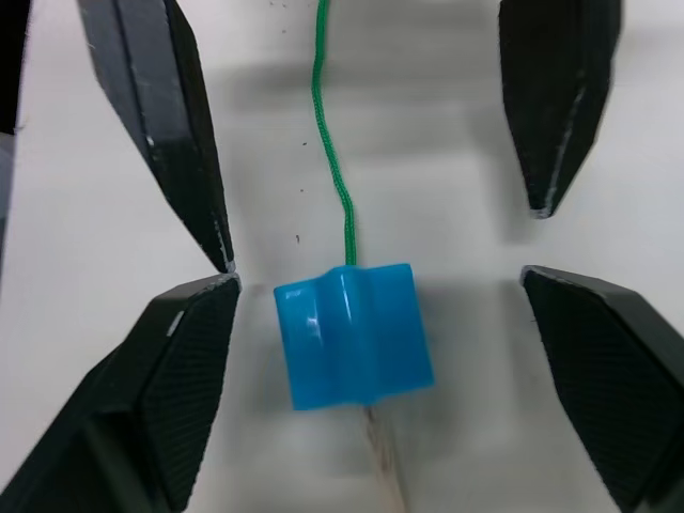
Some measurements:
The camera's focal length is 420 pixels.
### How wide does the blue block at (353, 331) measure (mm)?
33 mm

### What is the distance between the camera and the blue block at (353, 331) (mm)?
92 mm

